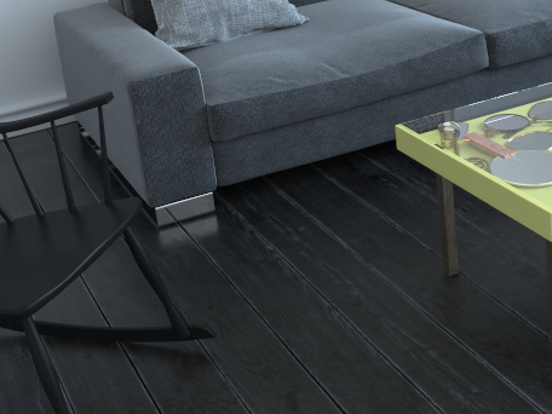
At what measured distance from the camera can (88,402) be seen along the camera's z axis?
2.48 meters

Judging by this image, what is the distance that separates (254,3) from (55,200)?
0.94 m

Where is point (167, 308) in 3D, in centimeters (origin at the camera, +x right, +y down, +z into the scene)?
(-26, 24, 258)

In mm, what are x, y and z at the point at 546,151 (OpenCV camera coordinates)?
(2828, -604, 11638)

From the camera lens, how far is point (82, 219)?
2472 mm

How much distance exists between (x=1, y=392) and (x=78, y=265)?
0.51 metres

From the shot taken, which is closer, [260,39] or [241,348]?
[241,348]

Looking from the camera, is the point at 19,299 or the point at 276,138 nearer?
the point at 19,299

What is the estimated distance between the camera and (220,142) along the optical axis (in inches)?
127

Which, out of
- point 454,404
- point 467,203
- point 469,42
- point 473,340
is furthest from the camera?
point 469,42

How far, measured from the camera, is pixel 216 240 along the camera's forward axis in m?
3.13

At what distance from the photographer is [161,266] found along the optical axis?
3021 mm

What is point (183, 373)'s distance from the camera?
8.35ft

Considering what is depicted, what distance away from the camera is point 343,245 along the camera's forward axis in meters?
3.03

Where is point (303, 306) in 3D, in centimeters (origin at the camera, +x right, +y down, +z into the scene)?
(6, 25, 276)

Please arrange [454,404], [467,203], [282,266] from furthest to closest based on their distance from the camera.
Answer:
[467,203]
[282,266]
[454,404]

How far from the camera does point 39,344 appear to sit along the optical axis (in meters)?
2.15

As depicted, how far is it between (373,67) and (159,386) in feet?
4.29

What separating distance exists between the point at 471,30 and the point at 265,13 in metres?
0.68

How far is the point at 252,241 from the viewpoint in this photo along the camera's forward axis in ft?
10.2

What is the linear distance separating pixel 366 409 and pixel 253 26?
5.34 ft

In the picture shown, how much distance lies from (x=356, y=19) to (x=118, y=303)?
138 cm

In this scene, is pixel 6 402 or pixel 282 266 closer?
pixel 6 402
